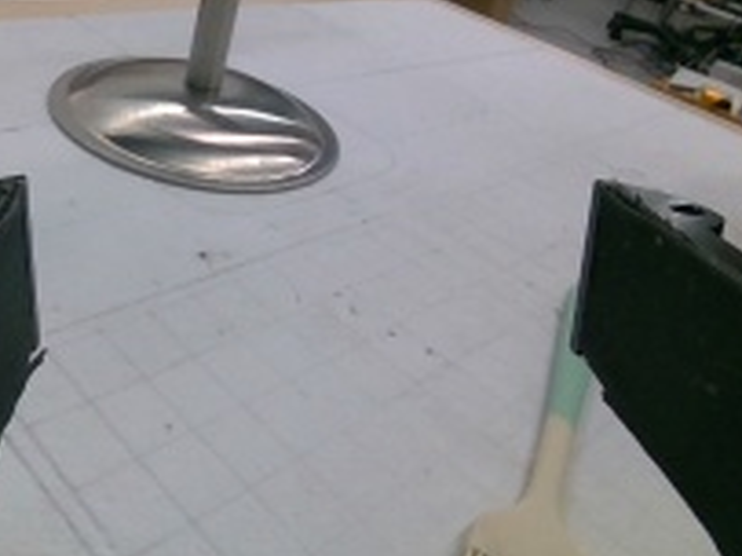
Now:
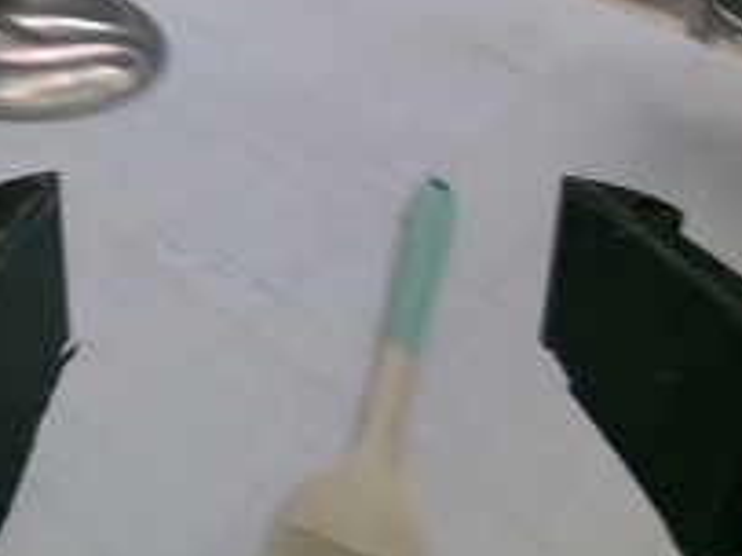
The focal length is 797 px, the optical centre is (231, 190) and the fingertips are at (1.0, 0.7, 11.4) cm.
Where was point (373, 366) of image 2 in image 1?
[537, 433]
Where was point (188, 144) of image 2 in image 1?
[359, 226]
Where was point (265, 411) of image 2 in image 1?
[442, 455]
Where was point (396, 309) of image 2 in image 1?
[556, 387]
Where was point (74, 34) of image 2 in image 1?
[259, 125]
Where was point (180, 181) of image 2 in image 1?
[355, 256]
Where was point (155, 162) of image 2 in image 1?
[332, 239]
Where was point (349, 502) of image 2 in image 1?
[523, 540]
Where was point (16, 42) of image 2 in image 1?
[211, 126]
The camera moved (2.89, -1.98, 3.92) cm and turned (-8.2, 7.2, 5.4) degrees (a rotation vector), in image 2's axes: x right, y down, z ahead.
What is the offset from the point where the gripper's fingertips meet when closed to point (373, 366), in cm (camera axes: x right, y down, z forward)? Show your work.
Same point in image 1: (537, 433)
Lens distortion: small
Without the rotation = (537, 433) rotated by (8.2, -7.2, -5.4) degrees = (434, 283)
Disparity in y = 283 - 366 = -83 px
Pixels from centre = 283 - 190 = 93 px
Depth = (focal length * move down - pixels from centre * move ahead) / disparity = (797 * (-1.98) - 93 * 3.92) / (-83) = (-1578.06 - 364.56) / (-83) = -1942.62 / (-83) = 23.4 cm
Right of the camera = (x - centre x) * depth / focal length = (373 - 231) * 23.4 / 797 = 4.2 cm
Down from the camera = (y - centre y) * depth / focal length = (366 - 190) * 23.4 / 797 = 5.2 cm
Offset = (right, down, depth) - fingertips = (4.2, 5.2, 23.4) - (1.0, 0.7, 11.4) = (3.2, 4.5, 12.0) cm
Between the fingers? no
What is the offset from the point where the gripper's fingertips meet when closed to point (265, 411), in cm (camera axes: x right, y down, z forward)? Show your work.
Same point in image 1: (442, 455)
Lens distortion: small
Without the rotation = (442, 455) rotated by (8.2, -7.2, -5.4) degrees = (350, 313)
Disparity in y = 313 - 411 = -98 px
Pixels from centre = 313 - 190 = 123 px
Depth = (focal length * move down - pixels from centre * move ahead) / disparity = (797 * (-1.98) - 123 * 3.92) / (-98) = (-1578.06 - 482.16) / (-98) = -2060.22 / (-98) = 21.0 cm
Right of the camera = (x - centre x) * depth / focal length = (265 - 231) * 21.0 / 797 = 0.9 cm
Down from the camera = (y - centre y) * depth / focal length = (411 - 190) * 21.0 / 797 = 5.8 cm
Offset = (right, down, depth) - fingertips = (0.9, 5.8, 21.0) - (1.0, 0.7, 11.4) = (-0.1, 5.1, 9.6) cm
Between the fingers? no
